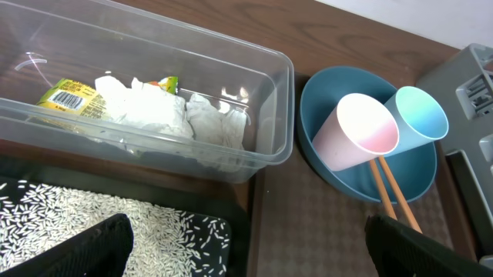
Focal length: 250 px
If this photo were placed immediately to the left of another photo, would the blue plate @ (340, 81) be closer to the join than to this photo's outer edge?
yes
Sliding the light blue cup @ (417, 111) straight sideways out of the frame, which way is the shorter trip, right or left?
right
